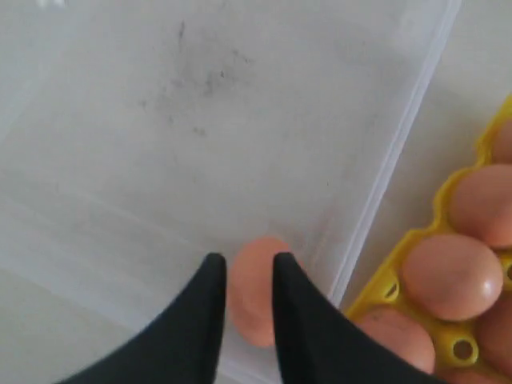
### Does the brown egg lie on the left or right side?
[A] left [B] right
[B]

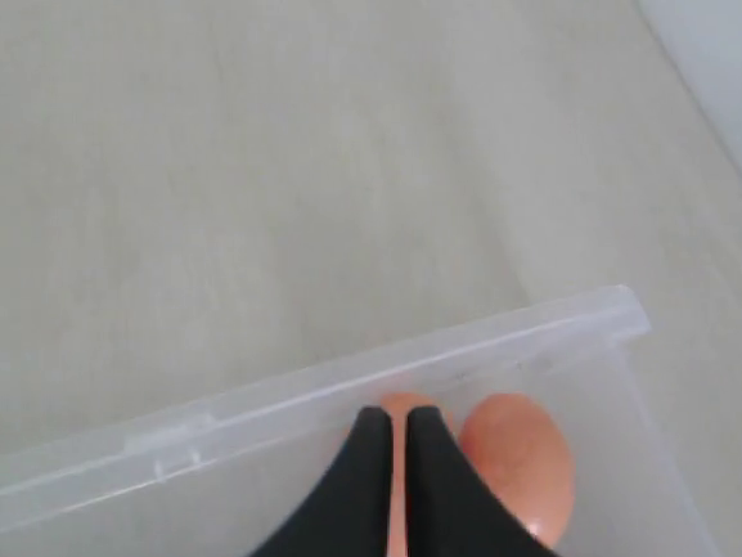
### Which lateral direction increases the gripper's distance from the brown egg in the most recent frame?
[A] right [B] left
[B]

